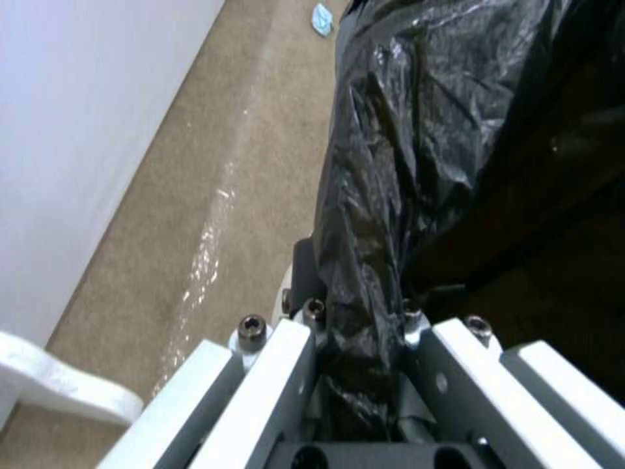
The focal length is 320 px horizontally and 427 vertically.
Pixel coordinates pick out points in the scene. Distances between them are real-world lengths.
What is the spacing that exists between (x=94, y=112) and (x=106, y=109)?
0.094 feet

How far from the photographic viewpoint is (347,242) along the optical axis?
3.92 inches

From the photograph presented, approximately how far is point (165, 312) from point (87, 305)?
110 mm

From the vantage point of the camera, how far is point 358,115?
10.6 centimetres

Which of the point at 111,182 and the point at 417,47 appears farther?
the point at 111,182

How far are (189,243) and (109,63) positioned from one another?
23.5 cm

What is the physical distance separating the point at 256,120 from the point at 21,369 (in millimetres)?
550

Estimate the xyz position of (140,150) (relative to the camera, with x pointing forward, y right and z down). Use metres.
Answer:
(0.589, -0.319, -0.116)

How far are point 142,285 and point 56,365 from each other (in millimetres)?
150

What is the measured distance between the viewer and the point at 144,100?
57.1 centimetres

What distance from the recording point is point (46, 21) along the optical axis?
1.095 ft

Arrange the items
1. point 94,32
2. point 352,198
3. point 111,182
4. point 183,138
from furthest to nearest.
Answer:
1. point 183,138
2. point 111,182
3. point 94,32
4. point 352,198

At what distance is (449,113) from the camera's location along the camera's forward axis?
109mm

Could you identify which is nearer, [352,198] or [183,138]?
[352,198]

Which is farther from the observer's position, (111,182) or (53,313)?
(111,182)

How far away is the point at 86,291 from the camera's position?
476 mm

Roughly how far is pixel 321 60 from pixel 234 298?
65.4 centimetres

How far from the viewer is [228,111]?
0.744 metres

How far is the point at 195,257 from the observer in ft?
1.793

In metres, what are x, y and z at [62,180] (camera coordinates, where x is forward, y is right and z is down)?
(0.396, -0.314, -0.050)

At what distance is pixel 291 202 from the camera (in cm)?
66.1

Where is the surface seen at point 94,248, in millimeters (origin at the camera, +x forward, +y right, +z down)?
(490, -338, 18)

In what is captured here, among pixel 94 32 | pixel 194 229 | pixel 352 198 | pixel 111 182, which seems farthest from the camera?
pixel 194 229
